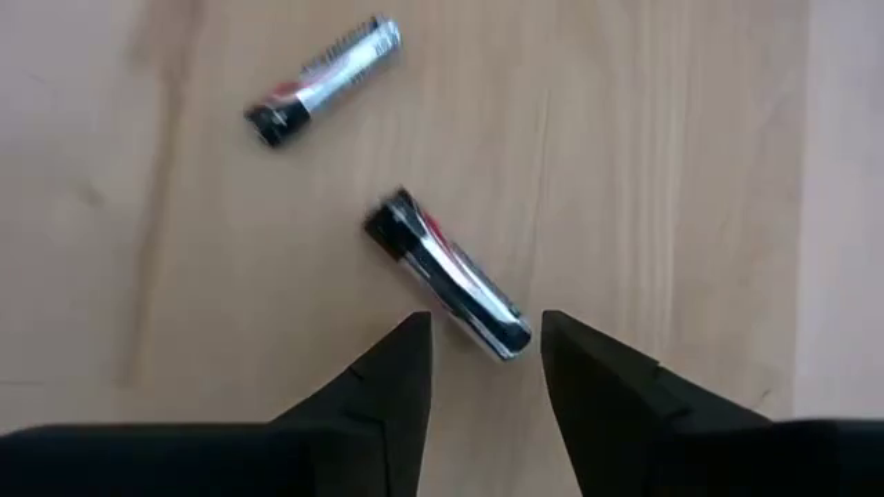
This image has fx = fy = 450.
**Question:** In the tool frame, what's the up-or-down component of the offset to the battery seen at (339,68) from the tool axis in cm?
**Answer:** 6.0 centimeters up

**Question:** Along the approach axis only, how far from the fingertips to the battery seen at (339,68) in cm?
**Answer:** approximately 2.7 centimeters

**Question:** Compared with the jaws, is the battery seen at (339,68) on the left or the right?
**Answer:** left

